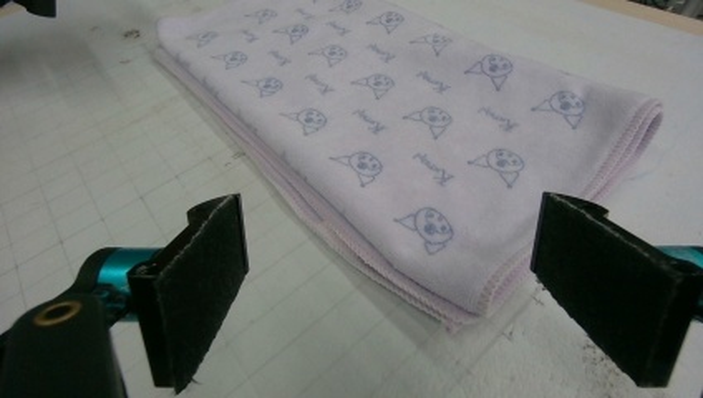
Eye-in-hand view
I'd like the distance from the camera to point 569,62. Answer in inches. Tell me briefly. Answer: In this image, the depth of point 569,62 is roughly 11.0 inches.
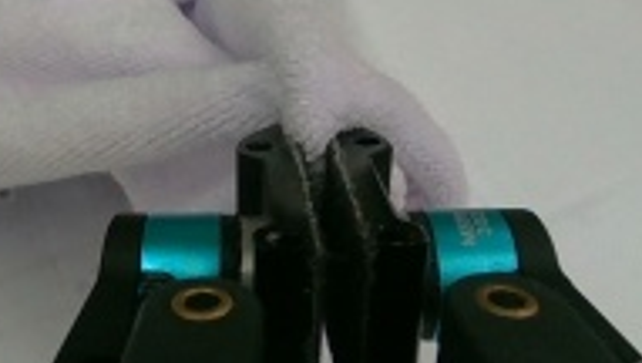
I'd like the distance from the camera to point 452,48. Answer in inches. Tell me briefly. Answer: In this image, the depth of point 452,48 is roughly 13.0 inches.
